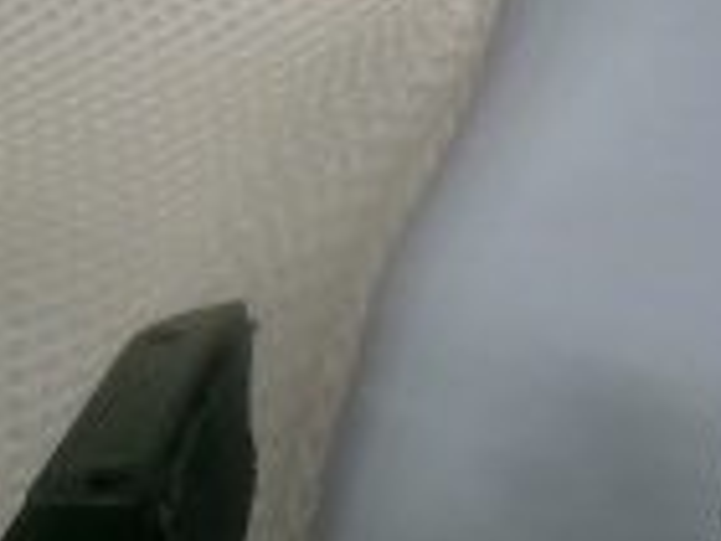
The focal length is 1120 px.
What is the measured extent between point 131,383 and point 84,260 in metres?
0.075

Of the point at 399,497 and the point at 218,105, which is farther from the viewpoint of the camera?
the point at 218,105

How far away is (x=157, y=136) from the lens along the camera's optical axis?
17.1 cm

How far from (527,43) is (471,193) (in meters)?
0.032

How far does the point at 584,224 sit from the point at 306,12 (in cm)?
5.5

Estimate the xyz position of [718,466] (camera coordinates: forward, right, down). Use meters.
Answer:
(0.141, 0.046, 0.025)

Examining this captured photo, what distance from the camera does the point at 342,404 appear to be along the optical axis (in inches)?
5.86

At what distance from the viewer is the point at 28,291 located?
15.4 centimetres

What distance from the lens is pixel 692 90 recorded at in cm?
17.5

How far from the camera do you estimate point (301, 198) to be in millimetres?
152

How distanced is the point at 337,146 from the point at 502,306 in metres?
0.032

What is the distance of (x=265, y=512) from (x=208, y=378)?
5.0 cm

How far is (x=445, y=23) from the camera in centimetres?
16.5

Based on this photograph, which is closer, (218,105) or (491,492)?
(491,492)

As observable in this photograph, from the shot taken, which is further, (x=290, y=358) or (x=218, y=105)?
(x=218, y=105)

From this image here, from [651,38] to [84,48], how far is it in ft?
0.298

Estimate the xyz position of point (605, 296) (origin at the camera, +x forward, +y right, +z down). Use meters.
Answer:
(0.156, 0.034, 0.004)

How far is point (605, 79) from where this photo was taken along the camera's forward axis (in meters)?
0.178

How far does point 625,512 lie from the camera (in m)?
0.138

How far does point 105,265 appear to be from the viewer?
0.156 meters

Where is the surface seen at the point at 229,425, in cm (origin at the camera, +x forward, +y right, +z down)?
(9.1, -1.1, 1.3)
